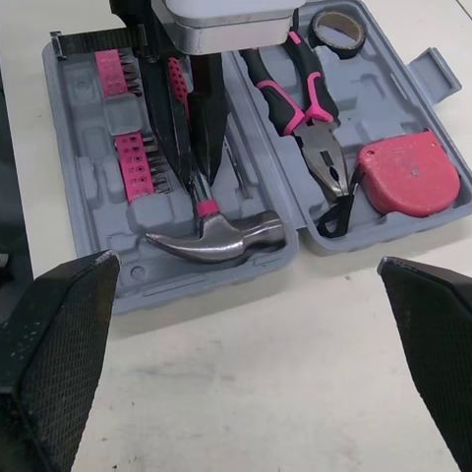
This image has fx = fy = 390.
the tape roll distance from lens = 0.296 m
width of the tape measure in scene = 0.060 m
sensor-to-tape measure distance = 0.238 m
